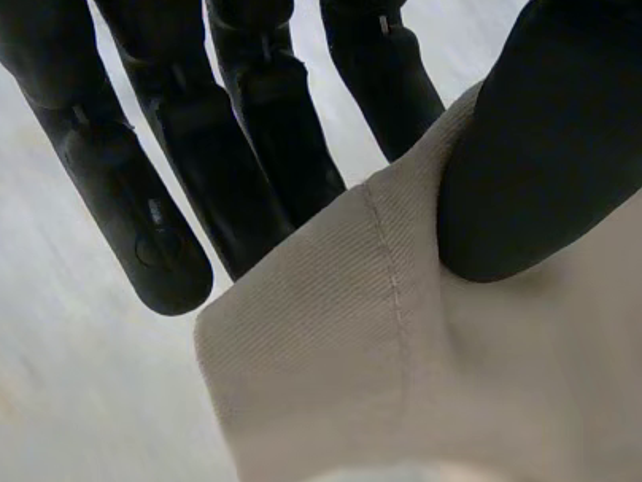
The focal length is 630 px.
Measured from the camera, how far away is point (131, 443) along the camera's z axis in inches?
21.48

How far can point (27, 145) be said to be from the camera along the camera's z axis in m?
0.769

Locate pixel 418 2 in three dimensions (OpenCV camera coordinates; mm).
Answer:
(140, -337, 919)

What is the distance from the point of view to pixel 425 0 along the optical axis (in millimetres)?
921

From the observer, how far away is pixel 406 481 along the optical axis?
51.7 centimetres

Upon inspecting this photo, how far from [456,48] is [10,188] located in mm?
586

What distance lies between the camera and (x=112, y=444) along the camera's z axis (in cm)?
54.5

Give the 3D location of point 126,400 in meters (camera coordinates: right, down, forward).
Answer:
(-0.180, 0.147, 0.570)

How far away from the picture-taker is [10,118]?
0.797 metres

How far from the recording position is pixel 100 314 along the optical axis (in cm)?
62.6

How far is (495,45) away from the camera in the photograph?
861 mm

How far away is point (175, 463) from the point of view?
1.749 ft

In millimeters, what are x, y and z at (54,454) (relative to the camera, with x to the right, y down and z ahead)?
(-236, 189, 542)

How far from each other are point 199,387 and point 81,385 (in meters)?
0.111
